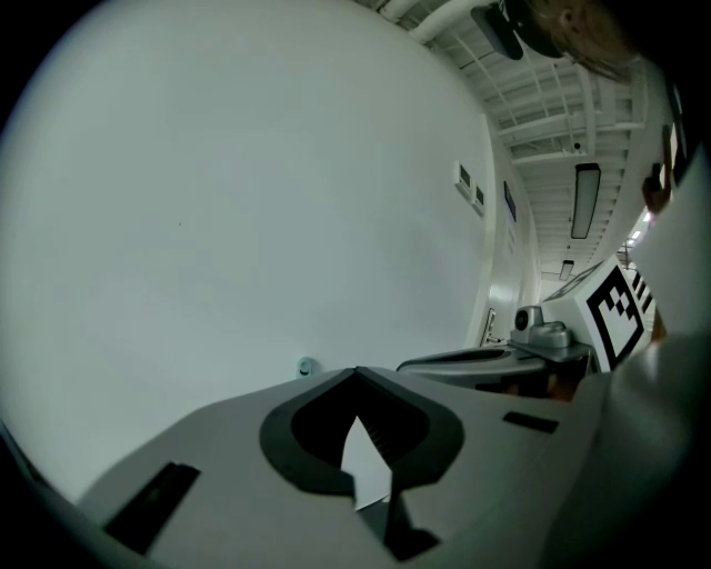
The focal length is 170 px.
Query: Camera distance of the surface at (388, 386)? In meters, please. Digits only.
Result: 0.075
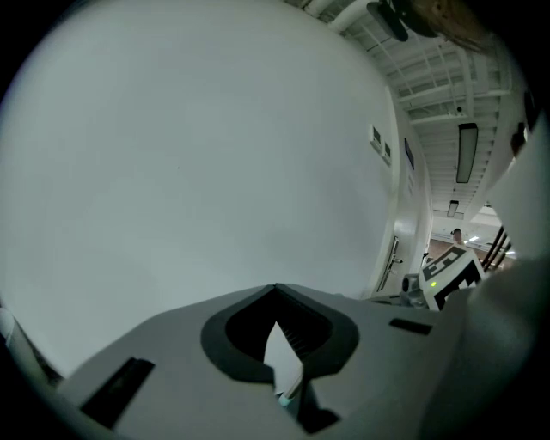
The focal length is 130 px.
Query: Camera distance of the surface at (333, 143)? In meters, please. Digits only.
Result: 0.286
